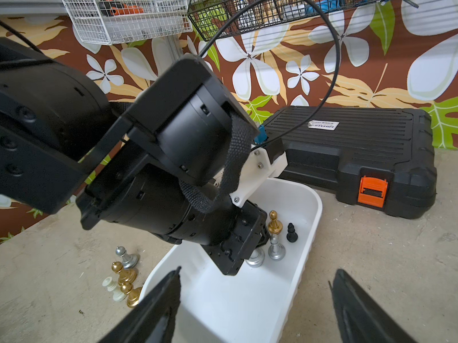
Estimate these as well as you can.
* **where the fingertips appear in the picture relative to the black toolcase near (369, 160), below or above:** Below
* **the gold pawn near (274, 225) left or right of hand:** Right
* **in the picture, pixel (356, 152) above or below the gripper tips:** Above
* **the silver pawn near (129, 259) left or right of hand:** Left
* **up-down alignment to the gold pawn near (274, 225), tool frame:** Down by 13 centimetres
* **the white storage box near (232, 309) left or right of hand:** Left
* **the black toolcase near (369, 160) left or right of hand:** Right
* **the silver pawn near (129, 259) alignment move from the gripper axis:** Left by 21 centimetres and down by 18 centimetres
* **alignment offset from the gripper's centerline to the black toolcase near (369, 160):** Right by 18 centimetres and down by 4 centimetres
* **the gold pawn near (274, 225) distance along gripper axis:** 19 centimetres
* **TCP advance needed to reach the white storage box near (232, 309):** 8 centimetres
